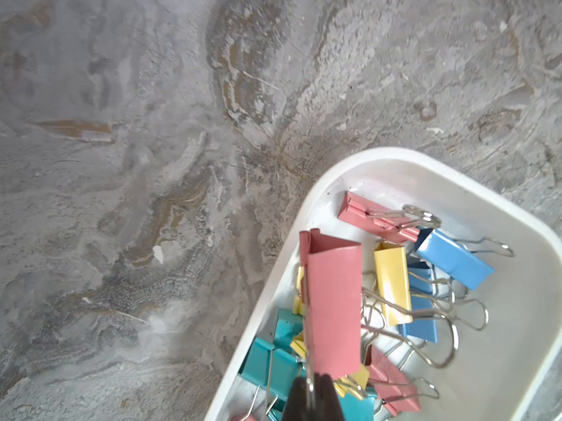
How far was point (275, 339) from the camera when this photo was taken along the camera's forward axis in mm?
186

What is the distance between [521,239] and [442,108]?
99 millimetres

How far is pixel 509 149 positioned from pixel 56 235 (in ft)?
1.091

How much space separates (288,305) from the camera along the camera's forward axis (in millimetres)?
204

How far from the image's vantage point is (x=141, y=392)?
0.721 ft

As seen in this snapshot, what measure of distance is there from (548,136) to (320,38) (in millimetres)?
182

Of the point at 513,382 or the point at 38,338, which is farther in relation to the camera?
the point at 38,338

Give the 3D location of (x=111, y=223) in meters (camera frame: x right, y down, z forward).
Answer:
(-0.117, 0.009, 0.212)

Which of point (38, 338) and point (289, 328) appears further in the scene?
point (38, 338)

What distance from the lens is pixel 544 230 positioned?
0.132 metres

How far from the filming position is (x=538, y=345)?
14.7 cm

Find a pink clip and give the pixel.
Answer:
[334, 305]

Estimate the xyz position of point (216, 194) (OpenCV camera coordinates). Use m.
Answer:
(-0.045, -0.010, 0.206)

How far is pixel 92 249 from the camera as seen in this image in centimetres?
21.4

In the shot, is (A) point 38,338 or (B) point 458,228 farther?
(A) point 38,338

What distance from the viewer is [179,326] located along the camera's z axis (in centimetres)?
21.5

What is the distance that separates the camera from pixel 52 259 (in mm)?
216

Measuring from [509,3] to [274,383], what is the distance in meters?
0.288
